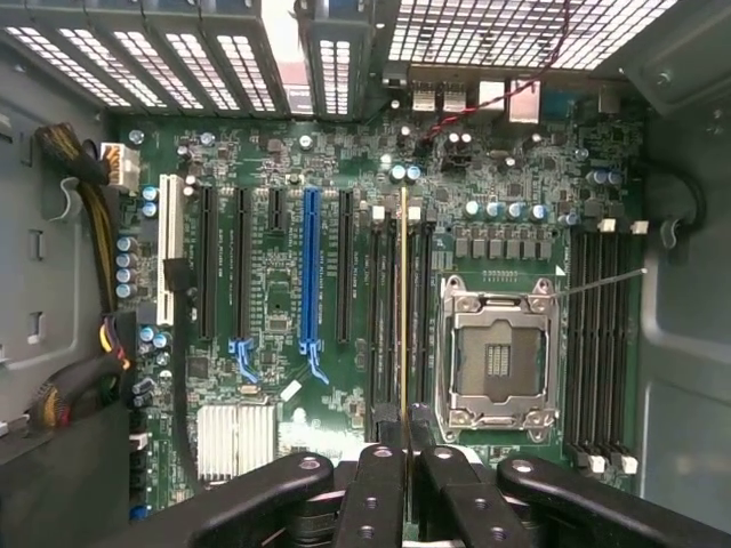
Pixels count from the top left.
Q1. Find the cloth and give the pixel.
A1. I can't find the cloth in this picture.

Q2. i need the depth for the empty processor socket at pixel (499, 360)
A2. About 27.7 cm

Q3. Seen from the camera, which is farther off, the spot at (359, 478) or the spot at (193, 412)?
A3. The spot at (193, 412)

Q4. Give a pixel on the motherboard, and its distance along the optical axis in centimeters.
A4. (274, 309), 27.3 cm

